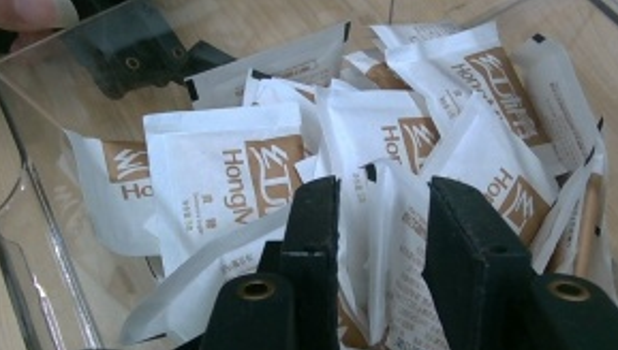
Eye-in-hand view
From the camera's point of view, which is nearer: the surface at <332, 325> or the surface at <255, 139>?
the surface at <332, 325>
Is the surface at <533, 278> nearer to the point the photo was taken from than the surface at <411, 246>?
yes
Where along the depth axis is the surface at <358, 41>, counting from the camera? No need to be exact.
7 inches
